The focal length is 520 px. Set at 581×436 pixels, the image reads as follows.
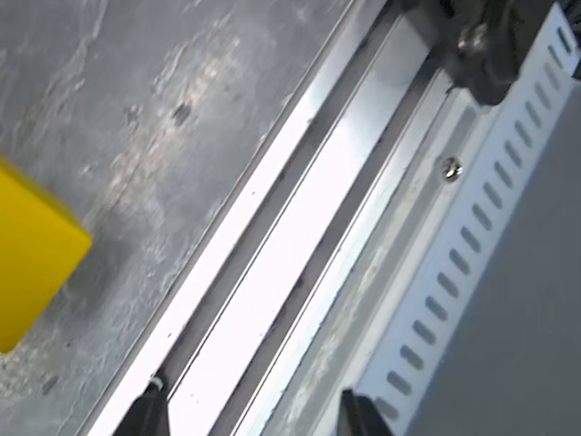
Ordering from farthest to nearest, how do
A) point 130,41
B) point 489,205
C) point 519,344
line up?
point 519,344 → point 489,205 → point 130,41

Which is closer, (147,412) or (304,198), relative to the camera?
(147,412)

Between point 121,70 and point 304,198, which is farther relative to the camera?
point 304,198

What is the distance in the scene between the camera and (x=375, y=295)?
209 millimetres

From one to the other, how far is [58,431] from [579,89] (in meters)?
0.27

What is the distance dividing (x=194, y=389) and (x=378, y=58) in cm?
12.7

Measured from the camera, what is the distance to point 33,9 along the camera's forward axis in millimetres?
121

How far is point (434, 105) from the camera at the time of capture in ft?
0.70

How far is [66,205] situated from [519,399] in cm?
24.0

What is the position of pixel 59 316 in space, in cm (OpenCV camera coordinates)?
(-6.4, 2.5, 14.2)

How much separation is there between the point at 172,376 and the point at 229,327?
23mm

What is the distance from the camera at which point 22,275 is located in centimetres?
10.8

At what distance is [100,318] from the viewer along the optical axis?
0.490 feet

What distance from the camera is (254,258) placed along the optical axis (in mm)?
178

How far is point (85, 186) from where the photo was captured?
13.9 centimetres

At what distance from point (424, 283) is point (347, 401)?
0.13 m

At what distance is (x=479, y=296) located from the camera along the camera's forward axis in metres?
0.25

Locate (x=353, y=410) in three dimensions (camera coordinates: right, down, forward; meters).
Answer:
(0.010, 0.030, 0.094)

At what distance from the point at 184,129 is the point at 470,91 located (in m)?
0.13

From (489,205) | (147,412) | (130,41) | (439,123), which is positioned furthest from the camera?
(489,205)

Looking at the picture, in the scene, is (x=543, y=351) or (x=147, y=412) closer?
(x=147, y=412)

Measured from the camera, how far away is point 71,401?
0.15 metres

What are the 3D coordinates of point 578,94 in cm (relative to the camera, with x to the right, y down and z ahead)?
(14.5, -6.1, 26.9)
